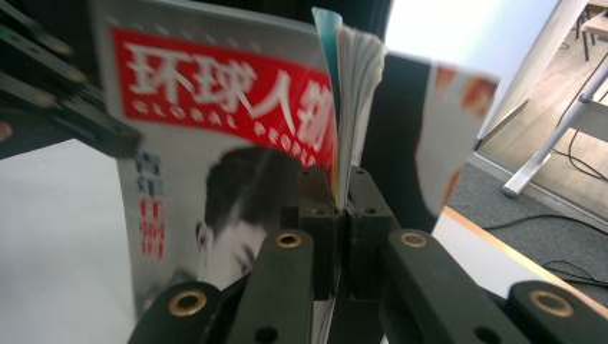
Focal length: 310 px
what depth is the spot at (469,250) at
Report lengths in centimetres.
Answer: About 39cm
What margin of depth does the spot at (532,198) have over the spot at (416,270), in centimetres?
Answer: About 143cm
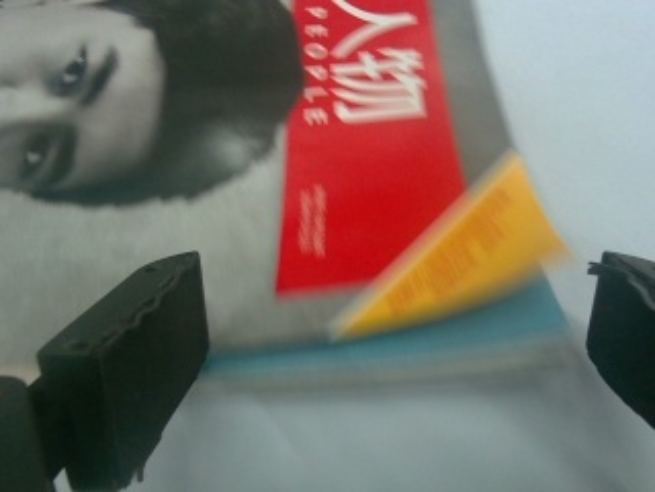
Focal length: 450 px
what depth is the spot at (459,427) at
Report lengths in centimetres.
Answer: About 10cm
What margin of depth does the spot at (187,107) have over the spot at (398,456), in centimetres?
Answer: About 6cm
